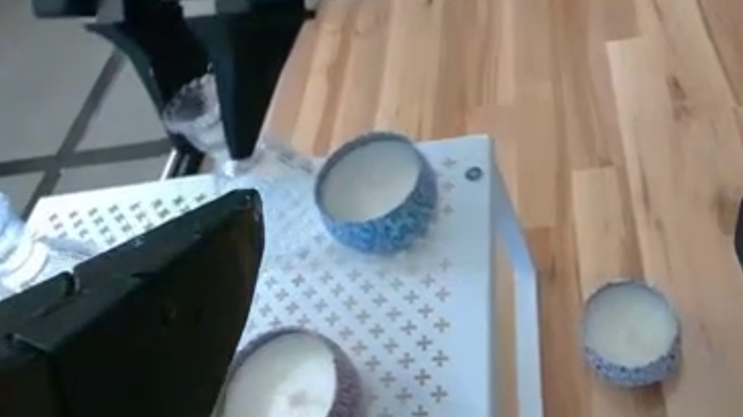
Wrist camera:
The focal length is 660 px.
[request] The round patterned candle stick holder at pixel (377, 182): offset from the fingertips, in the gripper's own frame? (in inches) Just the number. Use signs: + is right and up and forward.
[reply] -1.7, -3.5, 8.1
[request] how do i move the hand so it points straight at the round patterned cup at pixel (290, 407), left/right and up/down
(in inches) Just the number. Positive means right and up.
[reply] -2.9, -5.8
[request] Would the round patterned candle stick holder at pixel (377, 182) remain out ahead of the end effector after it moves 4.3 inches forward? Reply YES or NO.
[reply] YES
